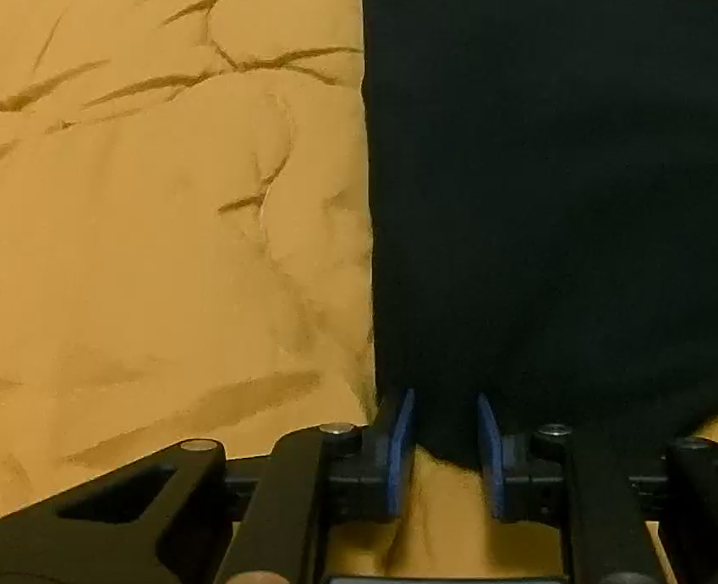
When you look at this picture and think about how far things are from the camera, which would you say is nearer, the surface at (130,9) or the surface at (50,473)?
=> The surface at (50,473)
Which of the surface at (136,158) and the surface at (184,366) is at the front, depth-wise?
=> The surface at (184,366)
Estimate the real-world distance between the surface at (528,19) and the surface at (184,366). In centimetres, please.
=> 18 centimetres
